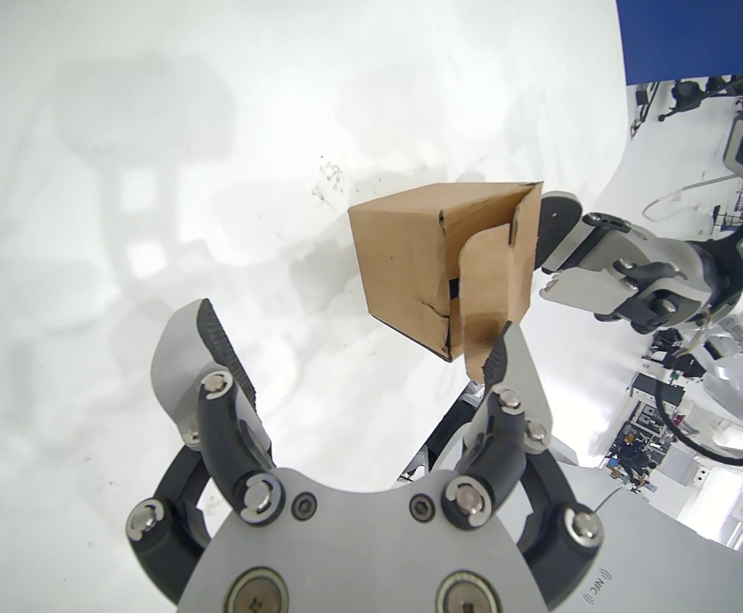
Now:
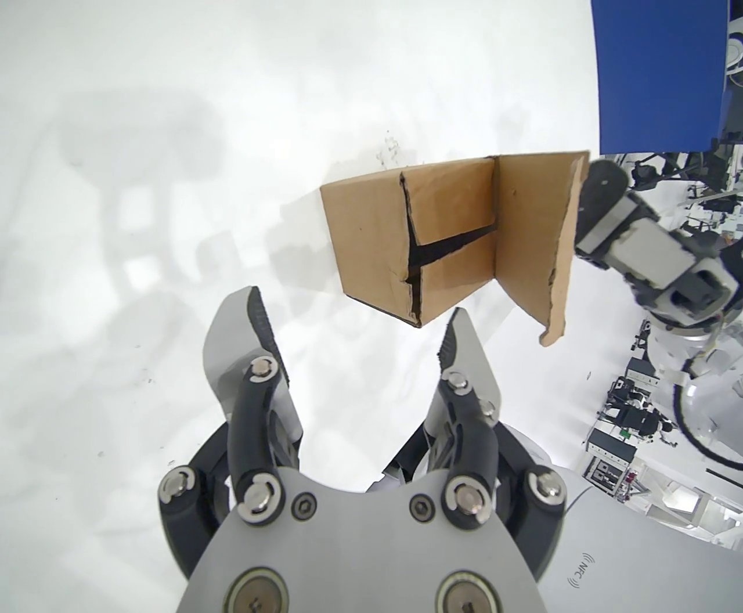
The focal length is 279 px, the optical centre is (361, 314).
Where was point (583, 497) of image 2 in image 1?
[606, 504]
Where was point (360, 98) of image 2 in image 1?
[271, 131]
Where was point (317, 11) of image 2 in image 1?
[176, 38]
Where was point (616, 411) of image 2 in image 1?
[663, 353]
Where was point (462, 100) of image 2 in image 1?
[424, 83]
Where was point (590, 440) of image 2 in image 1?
[634, 385]
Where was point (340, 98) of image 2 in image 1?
[241, 141]
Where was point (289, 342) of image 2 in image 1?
hidden
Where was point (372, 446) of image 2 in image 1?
[372, 474]
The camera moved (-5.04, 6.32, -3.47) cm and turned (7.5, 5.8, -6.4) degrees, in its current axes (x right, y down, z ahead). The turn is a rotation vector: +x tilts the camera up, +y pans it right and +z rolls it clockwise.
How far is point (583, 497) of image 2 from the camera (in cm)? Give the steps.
In image 1: (606, 504)
Lens distortion: too large to triangulate
Depth ≈ 33.6 cm
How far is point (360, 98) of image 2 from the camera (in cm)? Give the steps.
In image 1: (271, 131)
Lens distortion: small
Corrected for the turn = (271, 131) rotated by (-7.5, -5.8, 6.4) degrees = (265, 165)
Parallax in x = 265 − 360 = -95 px
Pixels from centre = 265 − 361 = -96 px
Depth = (focal length × move right − pixels from centre × move ahead) / parallax = (279 × (-5.04) − (-96) × (-3.47)) / (-95) = (-1406.16 − 333.12) / (-95) = -1739.28 / (-95) = 18.3 cm
